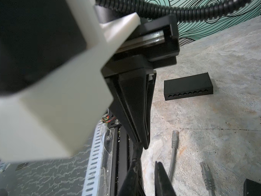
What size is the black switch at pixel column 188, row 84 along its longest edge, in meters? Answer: I'd guess 0.138 m.
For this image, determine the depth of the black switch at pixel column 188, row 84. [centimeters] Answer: It's about 39.4 cm away.
